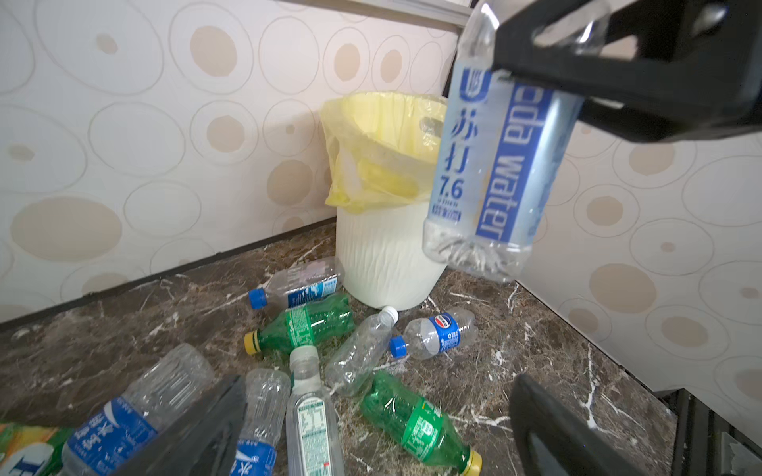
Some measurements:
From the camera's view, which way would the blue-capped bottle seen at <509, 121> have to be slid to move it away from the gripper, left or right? right
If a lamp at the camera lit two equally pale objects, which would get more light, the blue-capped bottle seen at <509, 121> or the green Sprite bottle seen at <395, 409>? the blue-capped bottle
